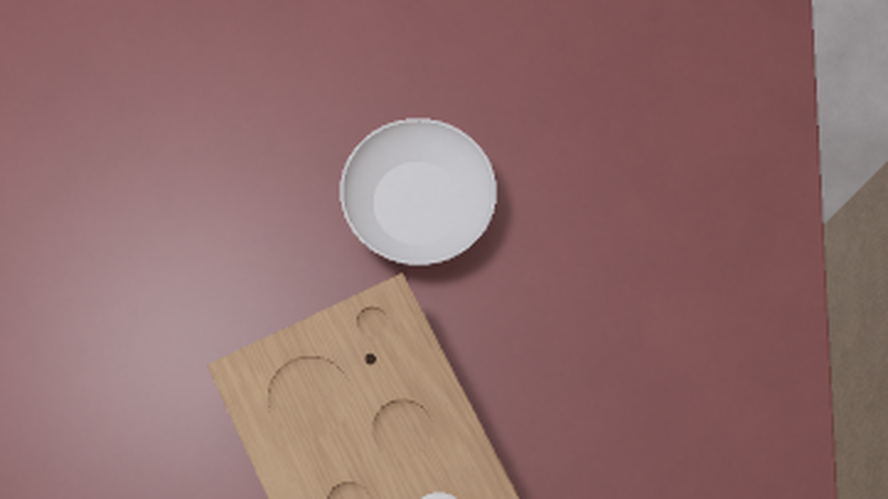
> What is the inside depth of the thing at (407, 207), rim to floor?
0.8 in
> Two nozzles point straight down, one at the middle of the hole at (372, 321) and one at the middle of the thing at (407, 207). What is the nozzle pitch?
3.5 in
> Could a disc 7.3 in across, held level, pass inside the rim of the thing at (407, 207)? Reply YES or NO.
NO
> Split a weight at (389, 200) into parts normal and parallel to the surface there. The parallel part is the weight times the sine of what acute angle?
0 degrees
